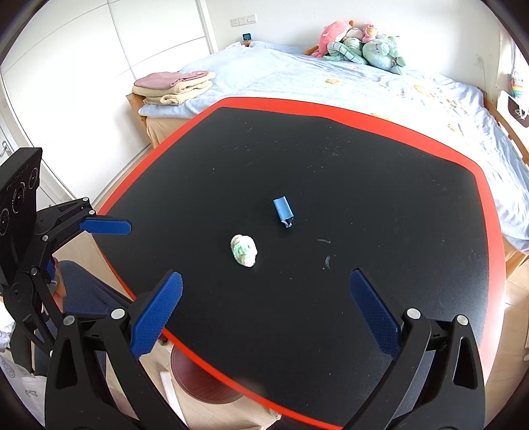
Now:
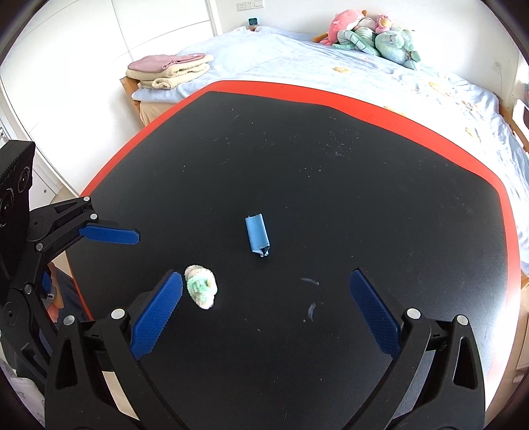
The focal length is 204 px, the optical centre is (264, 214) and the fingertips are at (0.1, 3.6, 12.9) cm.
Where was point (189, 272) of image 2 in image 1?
[235, 240]
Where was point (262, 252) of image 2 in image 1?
[287, 223]
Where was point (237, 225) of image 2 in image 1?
[266, 207]
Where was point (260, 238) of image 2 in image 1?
[286, 212]
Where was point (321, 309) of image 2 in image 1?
[334, 260]
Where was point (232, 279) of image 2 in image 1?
[266, 244]
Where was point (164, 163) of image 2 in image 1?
[194, 167]
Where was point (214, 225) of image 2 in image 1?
[247, 208]
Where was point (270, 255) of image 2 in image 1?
[293, 226]
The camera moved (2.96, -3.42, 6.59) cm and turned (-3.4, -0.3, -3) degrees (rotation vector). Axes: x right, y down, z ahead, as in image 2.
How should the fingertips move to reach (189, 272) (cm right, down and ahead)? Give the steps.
Same point in image 1: (235, 240)
Lens distortion: too large to triangulate
Depth by eye ≈ 15.4 cm
Right of the camera ≈ -6.1 cm
Down from the camera ≈ 4.7 cm
From the fingertips = (right, down, depth) - fingertips = (-6.1, 4.7, 15.4) - (0.1, 3.6, 12.9) = (-6.2, 1.1, 2.5) cm
Between the fingers? no
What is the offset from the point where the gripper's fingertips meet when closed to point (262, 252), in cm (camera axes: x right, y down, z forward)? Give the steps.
Same point in image 1: (287, 223)
Lens distortion: small
Corrected for the turn = (287, 223) rotated by (3.4, 0.3, 3) degrees = (288, 212)
Shift in y = 212 - 252 = -40 px
Pixels from centre = 212 - 214 = -2 px
Depth = (focal length * move down - pixels from centre * move ahead) / shift = (204 * (-3.42) - (-2) * 6.59) / (-40) = (-697.68 - (-13.18)) / (-40) = -684.5 / (-40) = 17.1 cm
Right of the camera = (x - centre x) * depth / focal length = (262 - 264) * 17.1 / 204 = -0.2 cm
Down from the camera = (y - centre y) * depth / focal length = (252 - 214) * 17.1 / 204 = 3.2 cm
From the fingertips = (right, down, depth) - fingertips = (-0.2, 3.2, 17.1) - (0.1, 3.6, 12.9) = (-0.3, -0.4, 4.2) cm
Between the fingers? no
